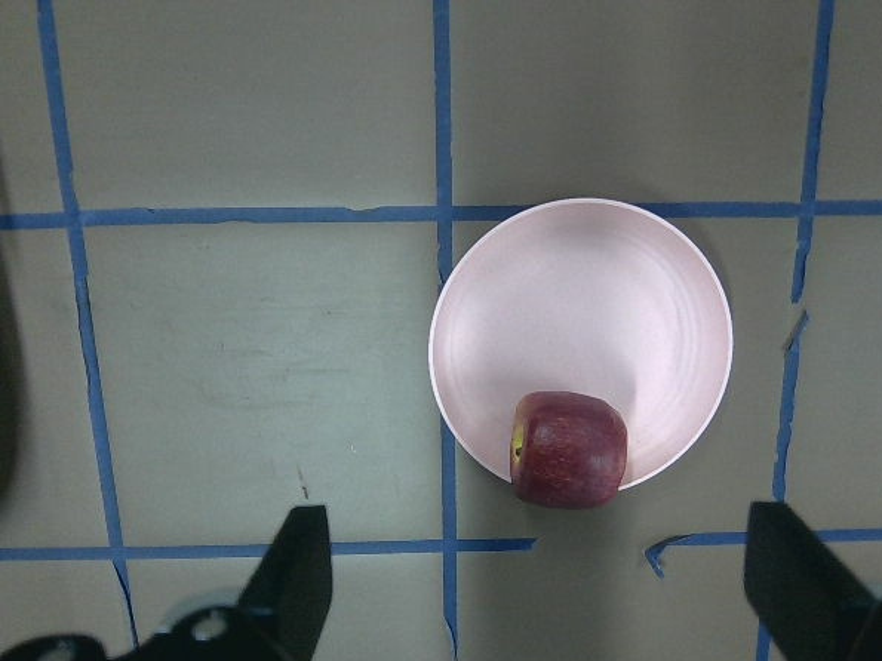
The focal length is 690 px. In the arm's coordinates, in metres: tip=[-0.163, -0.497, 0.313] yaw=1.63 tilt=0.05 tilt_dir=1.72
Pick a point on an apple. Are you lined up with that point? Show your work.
Apple: pixel (567, 449)
Spot straight below the gripper: (490, 317)
Gap right in the image ≈ 0.042 m
Gap up in the image ≈ -0.068 m
Image right, in the arm's axes = (cos(yaw), sin(yaw)) = (cos(1.63), sin(1.63)) = (-0.059, 0.998)
Image up, in the arm's axes = (-sin(yaw), cos(yaw)) = (-0.998, -0.059)
Move = gap right × image right + gap up × image up = 0.042 × (-0.059, 0.998) + (-0.068) × (-0.998, -0.059) = (0.065, 0.046) m
Goal = tip + move = (-0.163, -0.497) + (0.065, 0.046) = (-0.098, -0.451) m
Length of the move = √(0.065² + 0.046²) = 0.080 m
Lined up (within 0.02 m)? 0.080 ≥ 0.02, so no
